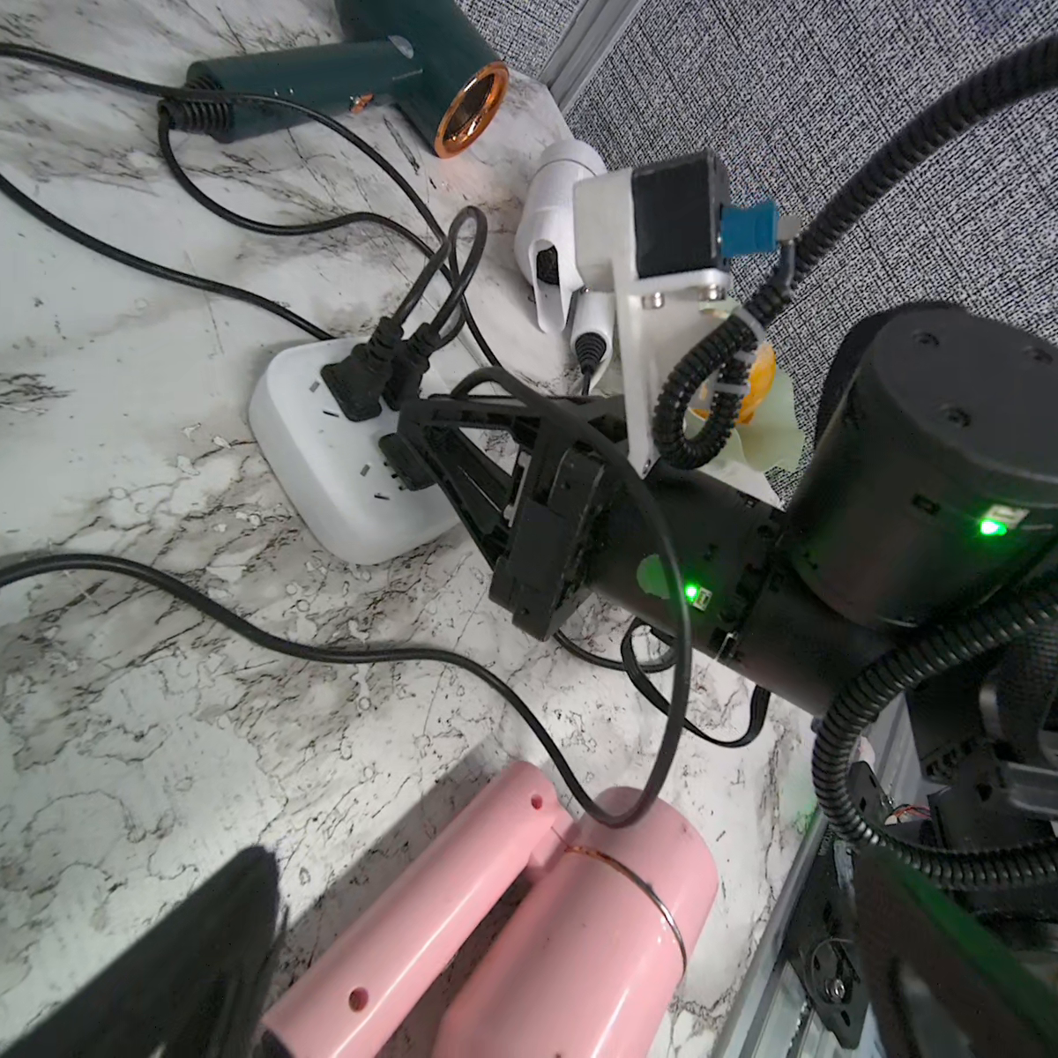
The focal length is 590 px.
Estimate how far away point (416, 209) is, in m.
0.408
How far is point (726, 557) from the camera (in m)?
0.182
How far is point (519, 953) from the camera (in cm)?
20.6
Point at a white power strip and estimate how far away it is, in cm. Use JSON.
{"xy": [368, 516], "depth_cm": 25.1}
